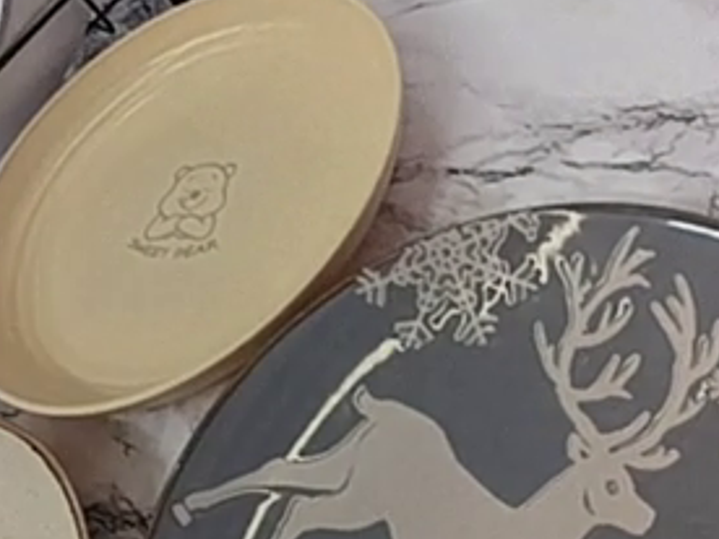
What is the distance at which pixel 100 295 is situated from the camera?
334 millimetres

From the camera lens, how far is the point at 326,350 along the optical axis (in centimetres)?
25.2

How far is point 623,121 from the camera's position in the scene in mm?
279

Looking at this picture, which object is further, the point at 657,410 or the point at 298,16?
the point at 298,16

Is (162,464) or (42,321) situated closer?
(162,464)

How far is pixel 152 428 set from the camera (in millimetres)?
290

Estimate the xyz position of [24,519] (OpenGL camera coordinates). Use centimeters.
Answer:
(-11.0, -8.1, -27.3)

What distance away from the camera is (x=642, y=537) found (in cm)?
19.7

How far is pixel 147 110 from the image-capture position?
38.3 cm

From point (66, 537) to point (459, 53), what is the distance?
219mm

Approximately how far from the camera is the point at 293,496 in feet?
0.78

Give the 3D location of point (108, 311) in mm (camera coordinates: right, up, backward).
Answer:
(-94, -15, -328)

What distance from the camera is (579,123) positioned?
0.29m

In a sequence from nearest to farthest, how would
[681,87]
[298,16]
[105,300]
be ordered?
[681,87], [105,300], [298,16]

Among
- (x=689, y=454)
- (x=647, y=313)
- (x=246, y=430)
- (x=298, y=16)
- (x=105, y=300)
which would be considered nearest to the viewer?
(x=689, y=454)

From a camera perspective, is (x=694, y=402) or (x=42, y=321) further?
(x=42, y=321)

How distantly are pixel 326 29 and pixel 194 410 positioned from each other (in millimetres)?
154

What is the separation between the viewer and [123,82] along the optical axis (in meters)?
0.39

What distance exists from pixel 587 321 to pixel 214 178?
0.17 metres

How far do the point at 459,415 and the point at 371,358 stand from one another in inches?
1.23

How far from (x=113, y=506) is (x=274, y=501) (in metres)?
0.07

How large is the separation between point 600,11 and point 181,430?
0.685 ft

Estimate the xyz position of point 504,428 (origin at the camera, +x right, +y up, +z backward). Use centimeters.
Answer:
(3.7, -4.0, -22.7)
